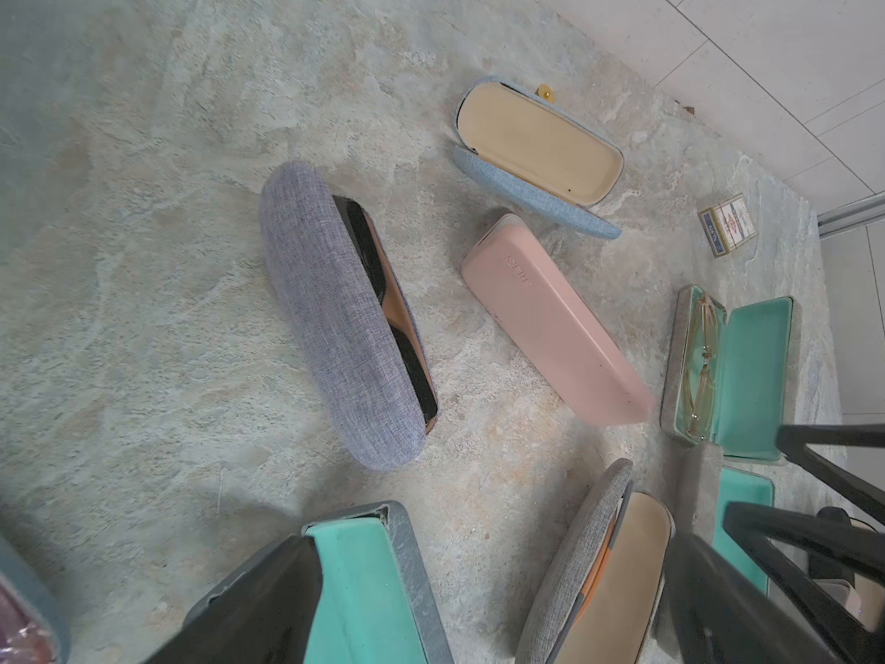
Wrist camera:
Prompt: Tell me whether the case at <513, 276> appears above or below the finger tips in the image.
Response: above

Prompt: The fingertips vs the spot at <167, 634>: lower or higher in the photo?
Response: higher

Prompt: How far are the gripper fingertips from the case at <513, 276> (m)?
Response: about 0.199 m

